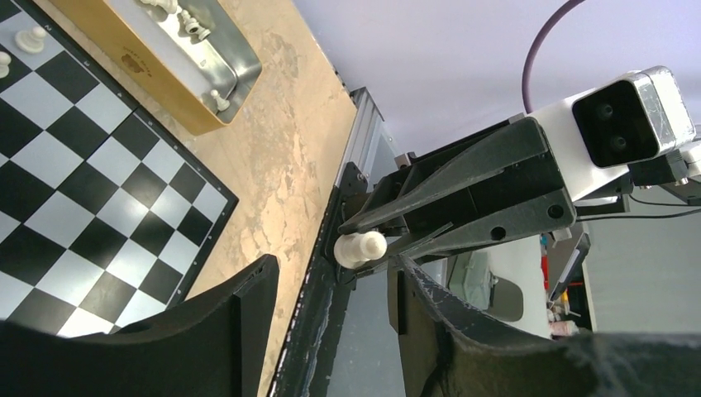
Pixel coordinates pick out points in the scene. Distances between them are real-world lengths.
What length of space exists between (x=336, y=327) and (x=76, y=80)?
1.488ft

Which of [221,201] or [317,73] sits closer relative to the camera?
[221,201]

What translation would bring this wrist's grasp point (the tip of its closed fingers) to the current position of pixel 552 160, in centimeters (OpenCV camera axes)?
(12.0, -4.9, 5.4)

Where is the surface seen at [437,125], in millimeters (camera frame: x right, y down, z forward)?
(185, -172, 801)

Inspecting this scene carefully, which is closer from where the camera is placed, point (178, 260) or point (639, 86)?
point (639, 86)

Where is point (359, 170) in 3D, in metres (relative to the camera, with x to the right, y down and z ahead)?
(0.007, -0.060, 0.687)

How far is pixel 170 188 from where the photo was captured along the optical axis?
0.344m

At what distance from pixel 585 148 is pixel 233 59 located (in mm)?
396

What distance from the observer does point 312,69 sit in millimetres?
615

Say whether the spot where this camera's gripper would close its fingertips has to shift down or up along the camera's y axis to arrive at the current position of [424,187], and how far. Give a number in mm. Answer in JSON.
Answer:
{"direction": "up", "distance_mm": 33}

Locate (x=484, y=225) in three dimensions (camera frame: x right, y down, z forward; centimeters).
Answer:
(7.2, 1.3, 19.9)

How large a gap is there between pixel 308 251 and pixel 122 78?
1.056 feet

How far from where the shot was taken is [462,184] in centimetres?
19.7

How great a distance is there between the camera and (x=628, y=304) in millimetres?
2375

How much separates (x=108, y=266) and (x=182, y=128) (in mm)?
162

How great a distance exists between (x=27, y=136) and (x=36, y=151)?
12 mm

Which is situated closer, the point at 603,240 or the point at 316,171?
the point at 316,171

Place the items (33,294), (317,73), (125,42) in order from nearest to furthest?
(33,294) < (125,42) < (317,73)

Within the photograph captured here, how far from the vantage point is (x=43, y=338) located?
3.8 centimetres

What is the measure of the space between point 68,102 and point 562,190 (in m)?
0.359

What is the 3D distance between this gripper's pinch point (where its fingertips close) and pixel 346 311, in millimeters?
472

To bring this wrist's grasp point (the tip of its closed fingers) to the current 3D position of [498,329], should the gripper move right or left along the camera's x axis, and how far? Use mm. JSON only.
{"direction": "right", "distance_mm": 37}

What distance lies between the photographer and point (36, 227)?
251mm

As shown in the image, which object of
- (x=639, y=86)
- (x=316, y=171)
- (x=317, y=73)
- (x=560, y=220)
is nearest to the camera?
(x=639, y=86)

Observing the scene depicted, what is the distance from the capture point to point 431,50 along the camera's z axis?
657 mm

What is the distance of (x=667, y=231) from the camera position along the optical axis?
7.919ft

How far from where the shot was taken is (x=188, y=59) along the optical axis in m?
0.397
